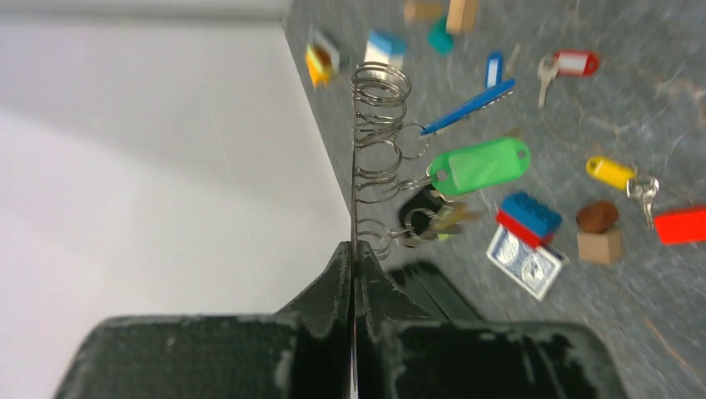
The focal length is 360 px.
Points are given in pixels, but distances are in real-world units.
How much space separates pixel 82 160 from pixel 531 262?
808 millimetres

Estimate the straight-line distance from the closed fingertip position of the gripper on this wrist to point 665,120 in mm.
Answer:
340

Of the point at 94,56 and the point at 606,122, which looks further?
the point at 94,56

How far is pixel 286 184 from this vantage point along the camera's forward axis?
0.86 metres

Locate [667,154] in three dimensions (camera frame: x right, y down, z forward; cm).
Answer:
(28.3, -4.3, 32.6)

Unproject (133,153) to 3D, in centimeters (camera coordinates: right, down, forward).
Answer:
(-46.4, -9.8, 73.6)

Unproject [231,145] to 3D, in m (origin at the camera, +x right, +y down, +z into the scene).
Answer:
(-0.292, -0.127, 0.828)

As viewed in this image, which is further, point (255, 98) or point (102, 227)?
point (255, 98)

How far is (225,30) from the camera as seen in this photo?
90.3 cm

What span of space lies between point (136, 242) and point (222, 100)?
1.219ft

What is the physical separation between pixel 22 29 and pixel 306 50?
566 millimetres

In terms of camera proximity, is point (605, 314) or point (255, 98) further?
point (255, 98)

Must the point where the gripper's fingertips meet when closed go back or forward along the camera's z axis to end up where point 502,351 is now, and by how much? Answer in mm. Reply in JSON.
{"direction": "back", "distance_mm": 118}

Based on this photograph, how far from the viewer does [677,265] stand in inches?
13.35

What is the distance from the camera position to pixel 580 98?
0.38 m

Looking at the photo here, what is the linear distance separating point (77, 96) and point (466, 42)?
754 millimetres

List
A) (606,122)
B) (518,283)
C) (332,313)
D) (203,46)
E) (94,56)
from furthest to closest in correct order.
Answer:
1. (203,46)
2. (94,56)
3. (518,283)
4. (606,122)
5. (332,313)

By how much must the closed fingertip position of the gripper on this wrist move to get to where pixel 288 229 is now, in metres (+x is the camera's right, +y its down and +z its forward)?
(-0.160, 0.047, 0.681)

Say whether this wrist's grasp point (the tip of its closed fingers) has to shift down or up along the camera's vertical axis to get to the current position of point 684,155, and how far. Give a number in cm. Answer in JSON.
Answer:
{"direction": "up", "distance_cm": 5.8}

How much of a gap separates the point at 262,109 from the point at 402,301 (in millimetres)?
877

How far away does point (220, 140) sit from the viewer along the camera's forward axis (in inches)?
32.28

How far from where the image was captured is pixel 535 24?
15.69 inches

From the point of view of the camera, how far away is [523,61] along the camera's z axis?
1.378ft

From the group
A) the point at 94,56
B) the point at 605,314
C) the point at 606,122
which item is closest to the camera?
the point at 606,122

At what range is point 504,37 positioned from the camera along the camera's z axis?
43.2 cm

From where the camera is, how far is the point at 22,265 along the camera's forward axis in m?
0.61

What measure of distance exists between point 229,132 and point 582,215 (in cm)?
72.6
